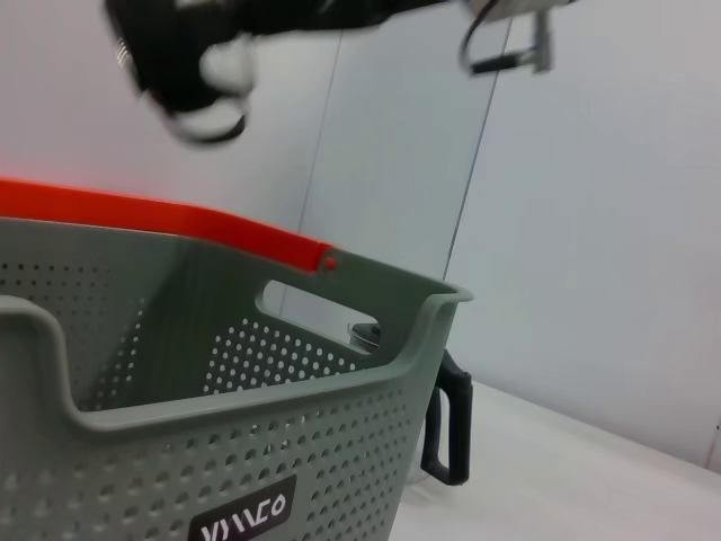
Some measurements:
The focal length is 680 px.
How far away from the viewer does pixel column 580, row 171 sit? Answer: 91.5 centimeters
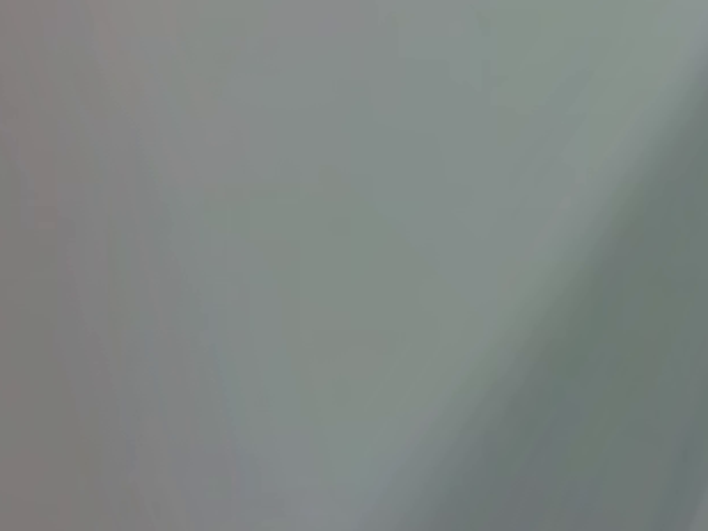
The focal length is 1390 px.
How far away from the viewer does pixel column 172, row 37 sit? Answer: 46.6 centimeters
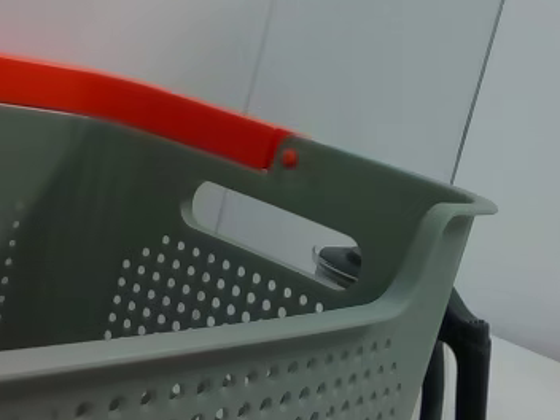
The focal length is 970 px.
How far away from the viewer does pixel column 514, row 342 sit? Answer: 96.8 centimeters
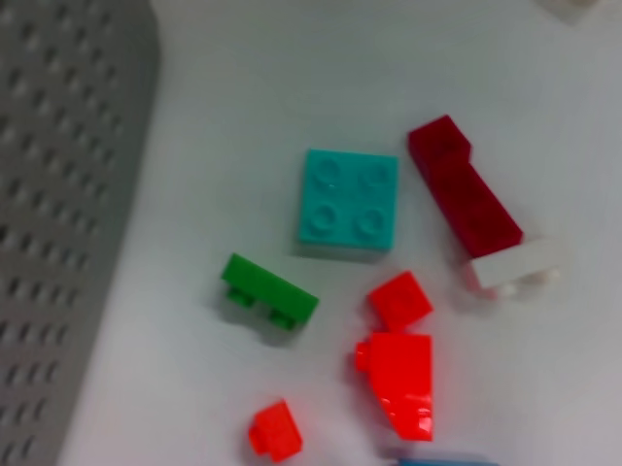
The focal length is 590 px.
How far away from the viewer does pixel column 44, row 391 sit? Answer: 16.0 centimeters
